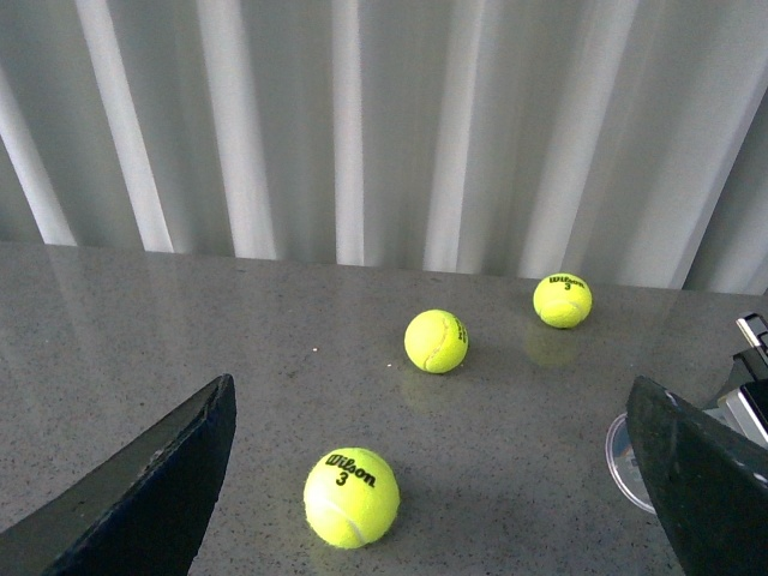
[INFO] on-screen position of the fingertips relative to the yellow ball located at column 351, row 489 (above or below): Above.
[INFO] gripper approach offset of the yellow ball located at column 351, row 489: 13.6 centimetres.
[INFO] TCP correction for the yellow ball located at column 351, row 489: Left: 3.1 centimetres; down: 20.4 centimetres.
